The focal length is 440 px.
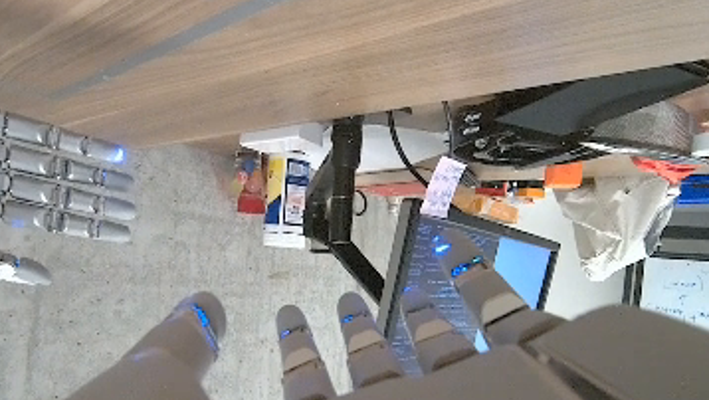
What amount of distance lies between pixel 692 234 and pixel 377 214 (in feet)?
3.43

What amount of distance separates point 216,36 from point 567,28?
0.941 ft

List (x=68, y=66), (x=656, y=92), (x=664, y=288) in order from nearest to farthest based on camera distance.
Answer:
(x=68, y=66), (x=656, y=92), (x=664, y=288)

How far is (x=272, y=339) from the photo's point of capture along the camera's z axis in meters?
1.36

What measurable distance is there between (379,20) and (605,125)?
40.1 cm

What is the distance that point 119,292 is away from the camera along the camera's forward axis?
3.119 ft

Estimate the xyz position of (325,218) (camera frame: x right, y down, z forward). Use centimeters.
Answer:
(-6.4, 3.8, 90.0)

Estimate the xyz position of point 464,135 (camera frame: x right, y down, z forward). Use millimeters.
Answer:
(158, -84, 719)

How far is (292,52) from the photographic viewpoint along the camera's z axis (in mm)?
438

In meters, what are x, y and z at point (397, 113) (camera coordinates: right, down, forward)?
(0.057, -0.114, 0.702)

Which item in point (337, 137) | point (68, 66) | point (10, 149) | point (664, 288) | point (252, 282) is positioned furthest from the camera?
point (664, 288)

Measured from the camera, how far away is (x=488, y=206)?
1648 millimetres

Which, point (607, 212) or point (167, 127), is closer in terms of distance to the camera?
point (167, 127)

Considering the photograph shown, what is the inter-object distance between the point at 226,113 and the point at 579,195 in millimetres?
934

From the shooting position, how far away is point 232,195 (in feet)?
4.11

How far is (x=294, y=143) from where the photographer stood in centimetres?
77.2

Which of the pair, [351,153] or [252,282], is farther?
[252,282]

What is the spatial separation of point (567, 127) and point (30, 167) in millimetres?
638

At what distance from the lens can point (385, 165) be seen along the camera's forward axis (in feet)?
3.64

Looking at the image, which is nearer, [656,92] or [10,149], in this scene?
[10,149]

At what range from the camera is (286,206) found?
3.552ft

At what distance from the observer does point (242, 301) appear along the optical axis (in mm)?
1269

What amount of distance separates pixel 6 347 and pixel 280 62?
2.541 feet
